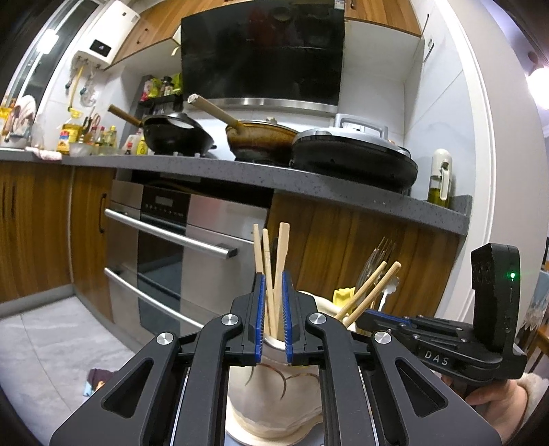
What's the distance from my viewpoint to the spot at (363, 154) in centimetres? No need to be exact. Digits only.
33
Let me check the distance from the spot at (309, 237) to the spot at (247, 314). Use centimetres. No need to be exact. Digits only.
35
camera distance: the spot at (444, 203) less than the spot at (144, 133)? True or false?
true
